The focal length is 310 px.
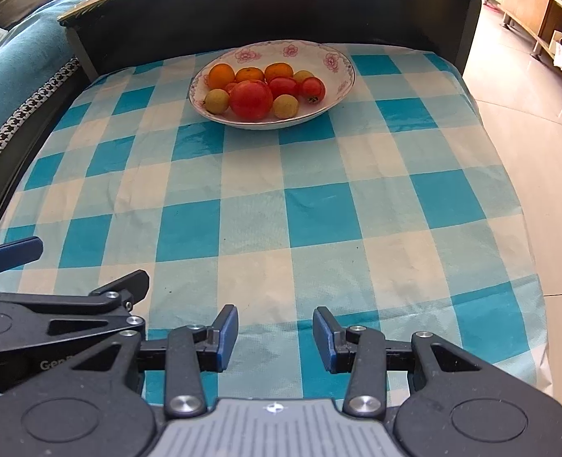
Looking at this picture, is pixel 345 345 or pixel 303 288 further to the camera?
pixel 303 288

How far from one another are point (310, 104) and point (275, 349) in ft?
0.789

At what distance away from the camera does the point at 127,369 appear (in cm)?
6.4

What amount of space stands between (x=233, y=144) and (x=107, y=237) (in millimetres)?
154

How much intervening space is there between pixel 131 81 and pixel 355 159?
1.202 feet

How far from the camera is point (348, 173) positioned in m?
0.262

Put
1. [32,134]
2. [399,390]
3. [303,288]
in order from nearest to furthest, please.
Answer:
[399,390], [303,288], [32,134]

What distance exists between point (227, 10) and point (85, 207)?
1.055 feet

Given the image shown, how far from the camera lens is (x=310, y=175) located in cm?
26.6

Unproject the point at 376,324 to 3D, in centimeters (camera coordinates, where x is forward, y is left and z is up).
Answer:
(19.2, -6.5, -6.4)

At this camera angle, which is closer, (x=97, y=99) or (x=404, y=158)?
(x=404, y=158)

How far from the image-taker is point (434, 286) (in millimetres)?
198

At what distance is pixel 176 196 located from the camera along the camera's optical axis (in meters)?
0.270

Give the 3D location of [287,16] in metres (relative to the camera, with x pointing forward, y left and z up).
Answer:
(0.354, -0.011, 0.297)

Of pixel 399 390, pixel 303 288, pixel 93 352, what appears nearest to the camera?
pixel 93 352

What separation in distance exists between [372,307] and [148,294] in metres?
0.169

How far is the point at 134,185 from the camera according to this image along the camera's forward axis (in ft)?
0.924

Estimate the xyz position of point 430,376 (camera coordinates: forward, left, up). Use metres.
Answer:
(0.062, -0.037, -0.036)

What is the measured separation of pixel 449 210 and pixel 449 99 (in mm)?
164

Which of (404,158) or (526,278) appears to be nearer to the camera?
(526,278)

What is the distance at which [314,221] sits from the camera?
0.241m

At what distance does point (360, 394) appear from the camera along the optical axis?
59 mm

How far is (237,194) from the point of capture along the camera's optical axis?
0.264 meters
